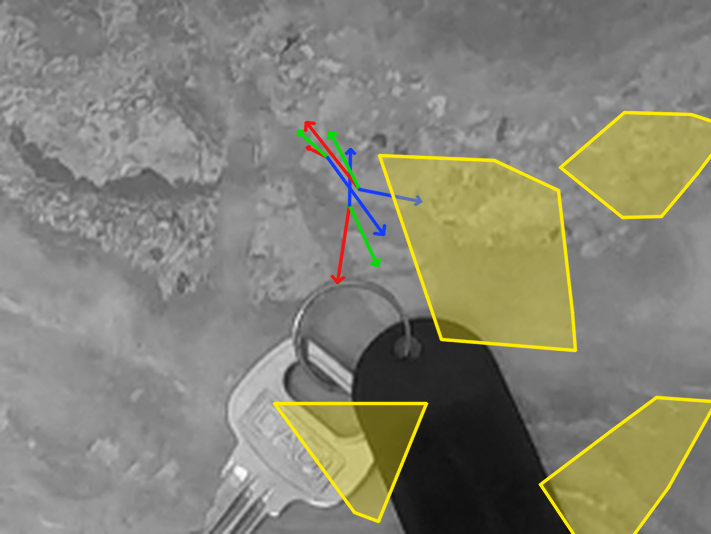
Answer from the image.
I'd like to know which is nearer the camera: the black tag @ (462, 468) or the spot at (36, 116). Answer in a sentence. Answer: The black tag @ (462, 468) is closer to the camera.
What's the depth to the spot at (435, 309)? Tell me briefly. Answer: Approximately 16.1 cm.
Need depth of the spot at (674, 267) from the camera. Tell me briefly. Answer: Estimated at 15.5 cm.
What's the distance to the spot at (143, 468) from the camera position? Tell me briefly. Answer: Depth: 16.7 cm.
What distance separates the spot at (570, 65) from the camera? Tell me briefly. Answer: 16.2 cm or so.
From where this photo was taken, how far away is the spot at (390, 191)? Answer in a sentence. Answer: I'd say 16.5 cm.
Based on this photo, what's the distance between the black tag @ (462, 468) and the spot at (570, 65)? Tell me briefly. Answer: Looks like 6.2 cm.
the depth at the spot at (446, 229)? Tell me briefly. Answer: 16.2 cm or so.
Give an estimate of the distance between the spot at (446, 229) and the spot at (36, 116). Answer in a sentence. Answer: They're about 7.4 cm apart.
